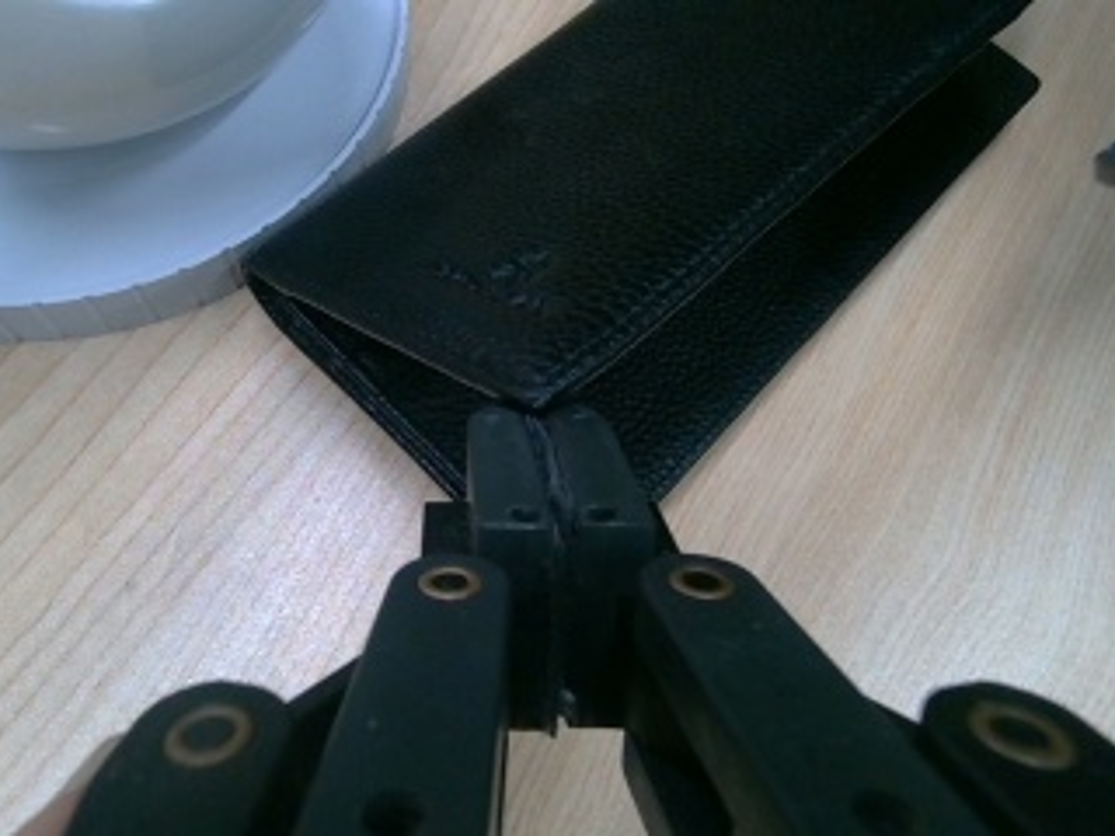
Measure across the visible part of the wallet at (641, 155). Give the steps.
Real size ≈ 9.1 cm
Edges: (534, 53), (819, 325)
Size in the image = √((819 - 534)² + (325 - 53)²) = 394 px
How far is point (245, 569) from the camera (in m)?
0.15
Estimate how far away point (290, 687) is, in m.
0.14
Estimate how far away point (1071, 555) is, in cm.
16.4
